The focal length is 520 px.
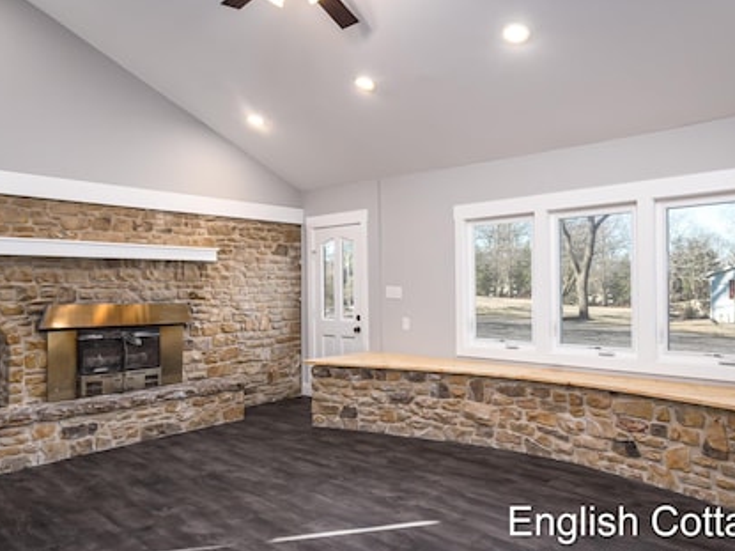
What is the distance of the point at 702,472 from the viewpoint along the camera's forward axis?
319 centimetres

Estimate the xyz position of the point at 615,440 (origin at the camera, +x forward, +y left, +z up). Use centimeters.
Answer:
(367, -182, -121)

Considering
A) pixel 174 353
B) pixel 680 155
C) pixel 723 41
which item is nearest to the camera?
pixel 723 41

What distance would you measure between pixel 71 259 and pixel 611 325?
4875 mm

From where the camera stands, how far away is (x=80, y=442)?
4.69 meters

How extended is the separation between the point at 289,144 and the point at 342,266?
5.16ft

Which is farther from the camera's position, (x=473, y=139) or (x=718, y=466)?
(x=473, y=139)

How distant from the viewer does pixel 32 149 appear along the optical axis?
478 centimetres

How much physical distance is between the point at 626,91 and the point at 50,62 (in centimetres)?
487

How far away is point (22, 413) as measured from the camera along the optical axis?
4442 millimetres

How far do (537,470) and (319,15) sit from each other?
3.73 metres

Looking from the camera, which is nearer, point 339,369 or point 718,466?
point 718,466

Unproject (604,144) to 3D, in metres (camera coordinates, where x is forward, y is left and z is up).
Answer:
(4.25, -1.98, 1.09)

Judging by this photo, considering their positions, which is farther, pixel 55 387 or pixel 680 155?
pixel 55 387

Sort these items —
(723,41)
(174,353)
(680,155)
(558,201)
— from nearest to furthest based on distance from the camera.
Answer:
(723,41) → (680,155) → (558,201) → (174,353)

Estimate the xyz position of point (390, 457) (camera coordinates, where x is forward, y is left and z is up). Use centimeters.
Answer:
(426, -20, -151)

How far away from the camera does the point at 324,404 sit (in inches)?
207

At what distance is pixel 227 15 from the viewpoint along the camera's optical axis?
13.4ft

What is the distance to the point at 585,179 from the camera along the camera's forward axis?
437 cm

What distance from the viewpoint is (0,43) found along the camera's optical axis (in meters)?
4.65

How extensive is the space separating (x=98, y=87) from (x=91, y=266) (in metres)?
1.71

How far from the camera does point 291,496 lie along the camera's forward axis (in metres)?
3.54

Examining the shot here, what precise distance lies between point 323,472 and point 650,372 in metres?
2.68
